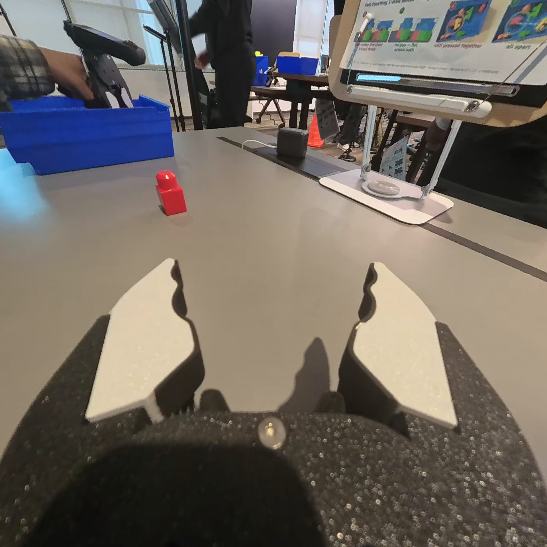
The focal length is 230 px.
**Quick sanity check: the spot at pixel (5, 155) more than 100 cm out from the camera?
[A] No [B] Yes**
[A] No

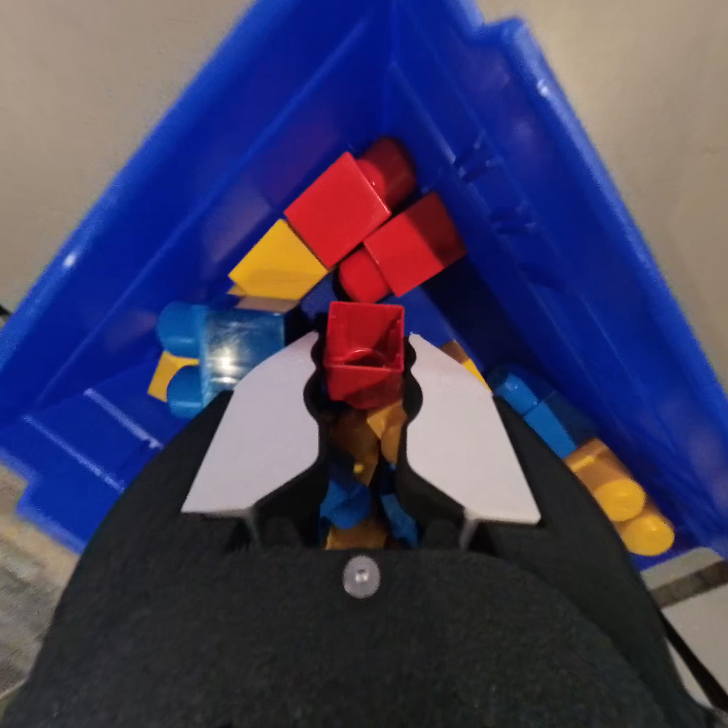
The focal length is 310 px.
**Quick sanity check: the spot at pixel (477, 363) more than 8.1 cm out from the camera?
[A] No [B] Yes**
[B] Yes

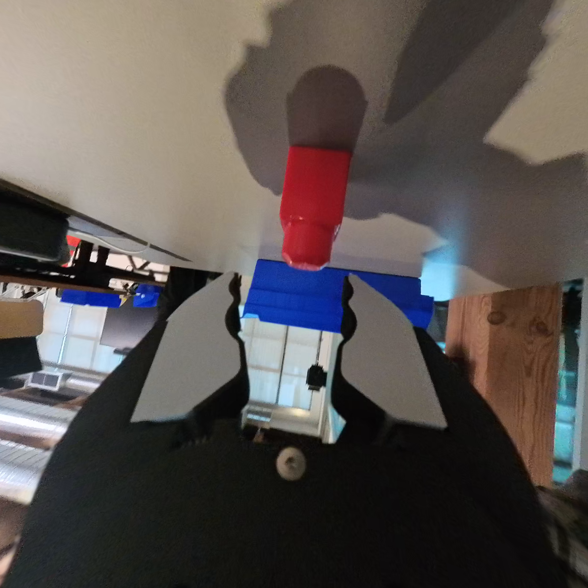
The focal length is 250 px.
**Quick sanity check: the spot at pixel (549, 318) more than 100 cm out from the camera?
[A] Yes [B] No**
[B] No

